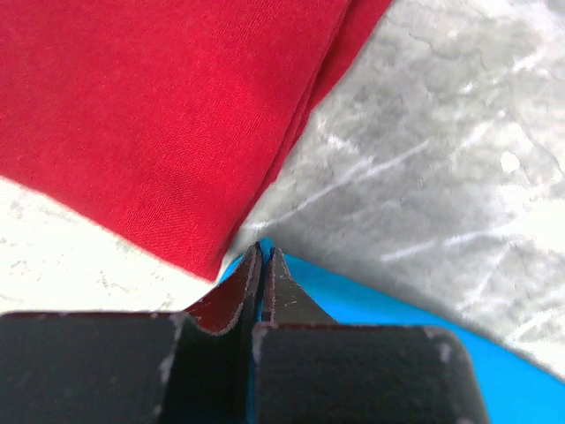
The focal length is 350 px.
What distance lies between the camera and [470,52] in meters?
0.12

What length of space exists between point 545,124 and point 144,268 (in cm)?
19.0

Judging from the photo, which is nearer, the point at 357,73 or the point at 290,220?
the point at 357,73

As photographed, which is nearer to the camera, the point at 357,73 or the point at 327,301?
the point at 357,73

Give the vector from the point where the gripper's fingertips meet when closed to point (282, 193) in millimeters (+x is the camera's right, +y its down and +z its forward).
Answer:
(7, -27, 4)

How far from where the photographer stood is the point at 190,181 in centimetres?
12.9

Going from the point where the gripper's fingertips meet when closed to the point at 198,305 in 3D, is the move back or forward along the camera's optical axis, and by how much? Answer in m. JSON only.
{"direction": "back", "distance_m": 0.064}

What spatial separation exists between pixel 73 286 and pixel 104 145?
10.8 cm

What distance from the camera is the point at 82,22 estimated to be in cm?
11.0

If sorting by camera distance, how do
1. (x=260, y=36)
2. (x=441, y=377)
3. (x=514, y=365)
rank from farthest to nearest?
(x=514, y=365) > (x=260, y=36) > (x=441, y=377)

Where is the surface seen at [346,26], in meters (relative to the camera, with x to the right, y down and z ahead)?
(0.021, -0.060, 0.110)

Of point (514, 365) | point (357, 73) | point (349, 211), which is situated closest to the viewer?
point (357, 73)

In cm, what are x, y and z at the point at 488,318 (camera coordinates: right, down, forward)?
(10.4, 5.2, 17.2)

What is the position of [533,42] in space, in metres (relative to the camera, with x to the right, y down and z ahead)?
(0.087, -0.059, 0.118)

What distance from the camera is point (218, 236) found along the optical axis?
0.14 metres

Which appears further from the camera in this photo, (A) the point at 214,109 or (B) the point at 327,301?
(B) the point at 327,301

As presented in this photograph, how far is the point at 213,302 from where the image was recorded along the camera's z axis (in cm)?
8.6

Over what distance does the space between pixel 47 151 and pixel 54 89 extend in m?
0.02

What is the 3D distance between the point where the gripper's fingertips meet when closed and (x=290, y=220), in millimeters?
20

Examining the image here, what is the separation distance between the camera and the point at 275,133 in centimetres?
11.8

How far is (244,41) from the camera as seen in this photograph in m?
0.11

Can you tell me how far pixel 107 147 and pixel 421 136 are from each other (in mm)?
119

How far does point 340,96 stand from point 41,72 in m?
0.10

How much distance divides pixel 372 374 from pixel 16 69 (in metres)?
0.14

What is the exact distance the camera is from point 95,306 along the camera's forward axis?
19.8 centimetres

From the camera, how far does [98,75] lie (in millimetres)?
116

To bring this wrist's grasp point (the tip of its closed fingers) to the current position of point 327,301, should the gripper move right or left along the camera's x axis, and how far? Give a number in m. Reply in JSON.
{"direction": "right", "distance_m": 0.028}
